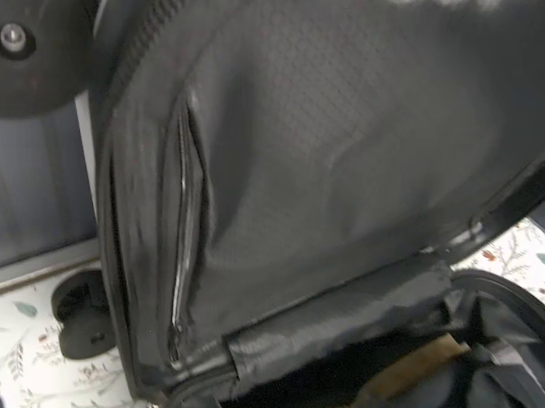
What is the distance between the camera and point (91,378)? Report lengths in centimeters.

38.2

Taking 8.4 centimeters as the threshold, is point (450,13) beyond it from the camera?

Yes

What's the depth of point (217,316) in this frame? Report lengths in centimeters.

29.0

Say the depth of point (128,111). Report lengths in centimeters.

10.8

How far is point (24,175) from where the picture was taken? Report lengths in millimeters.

367

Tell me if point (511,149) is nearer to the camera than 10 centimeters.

No

